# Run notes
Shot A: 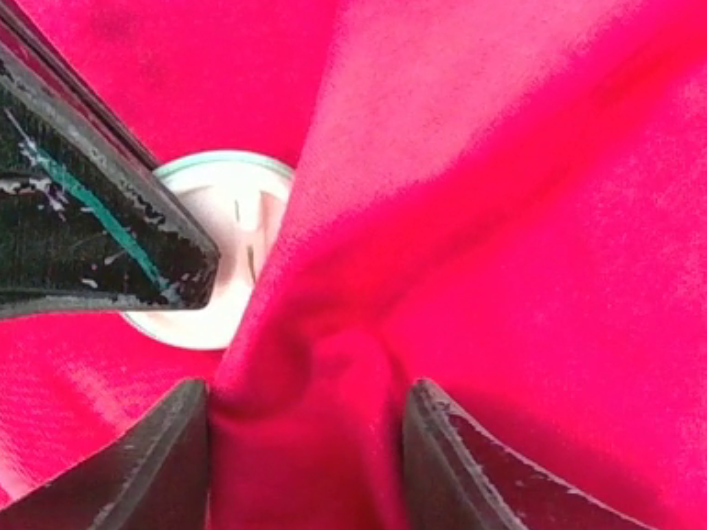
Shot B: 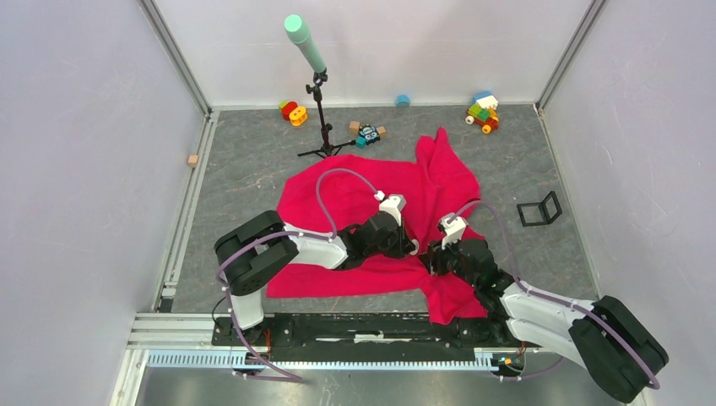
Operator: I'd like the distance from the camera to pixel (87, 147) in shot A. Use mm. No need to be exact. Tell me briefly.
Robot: Roughly 116 millimeters from the viewpoint.
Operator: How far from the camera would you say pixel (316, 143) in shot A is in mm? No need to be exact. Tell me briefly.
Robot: Estimated at 134 millimeters.
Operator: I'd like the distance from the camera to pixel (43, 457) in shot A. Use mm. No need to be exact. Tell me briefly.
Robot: 147 millimeters, roughly.
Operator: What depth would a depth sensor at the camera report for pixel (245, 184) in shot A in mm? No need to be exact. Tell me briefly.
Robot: Roughly 138 millimeters from the viewpoint.
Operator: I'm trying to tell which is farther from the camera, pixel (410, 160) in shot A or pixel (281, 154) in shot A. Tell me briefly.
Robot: Pixel (281, 154) in shot A, it's more distant.
